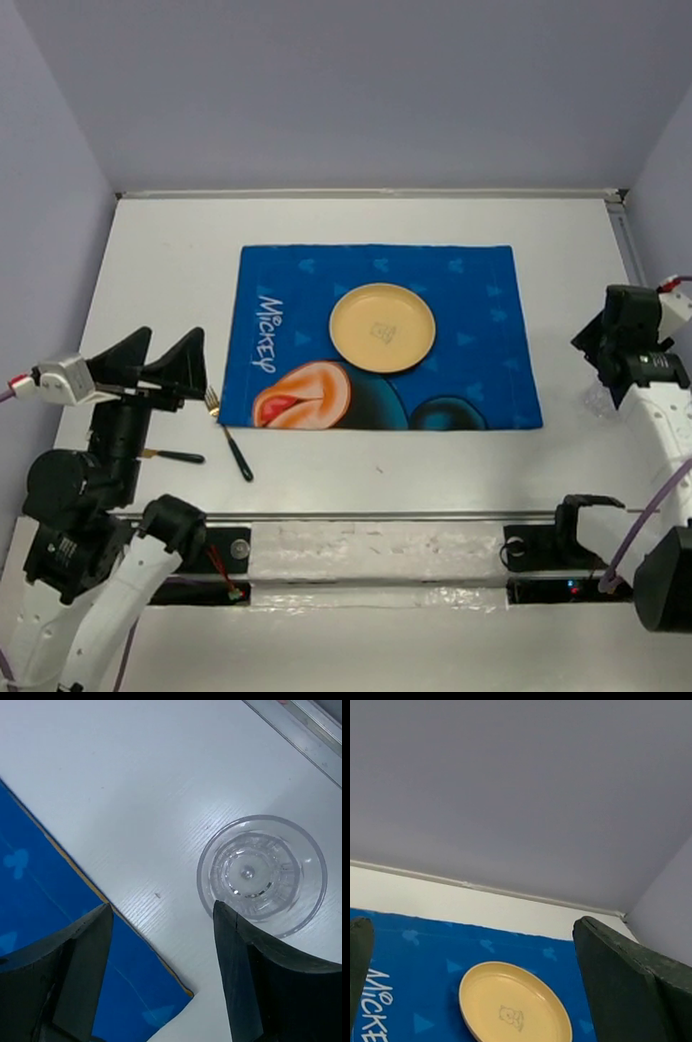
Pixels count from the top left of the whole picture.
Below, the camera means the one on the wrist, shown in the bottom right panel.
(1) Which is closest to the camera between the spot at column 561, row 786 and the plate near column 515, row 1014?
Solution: the plate near column 515, row 1014
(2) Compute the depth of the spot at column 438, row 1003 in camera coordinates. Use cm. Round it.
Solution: ~54cm
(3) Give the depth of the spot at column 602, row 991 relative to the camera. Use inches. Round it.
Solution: ~5in
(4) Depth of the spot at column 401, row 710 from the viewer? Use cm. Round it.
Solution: ~62cm
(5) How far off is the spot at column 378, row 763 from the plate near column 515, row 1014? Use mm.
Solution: ~509mm
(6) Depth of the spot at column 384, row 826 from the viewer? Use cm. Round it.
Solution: ~73cm
